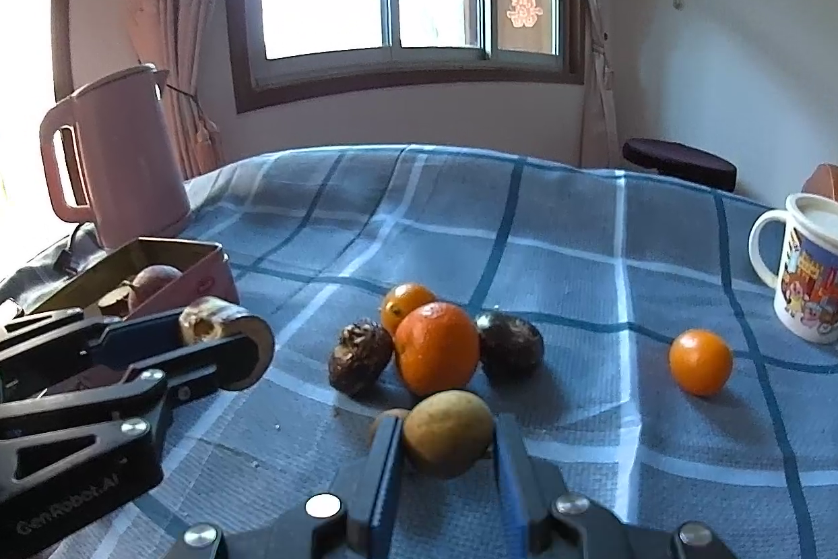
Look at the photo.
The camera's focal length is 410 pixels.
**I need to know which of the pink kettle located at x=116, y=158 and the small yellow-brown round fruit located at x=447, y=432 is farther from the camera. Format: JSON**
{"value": "pink kettle"}

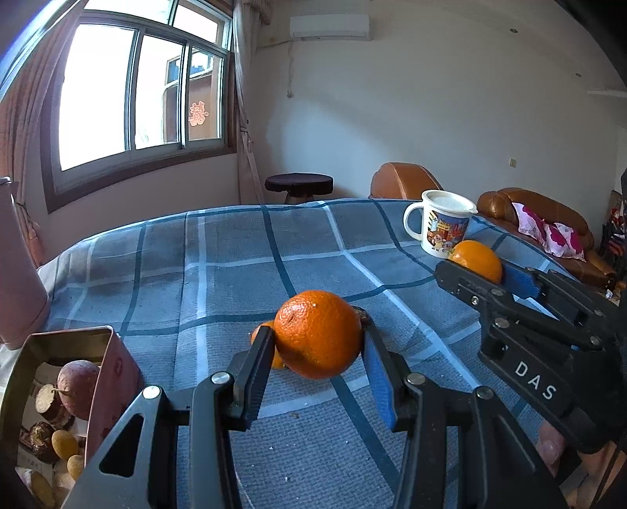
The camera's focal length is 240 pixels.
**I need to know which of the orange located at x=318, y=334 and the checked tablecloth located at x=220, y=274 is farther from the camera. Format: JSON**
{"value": "checked tablecloth"}

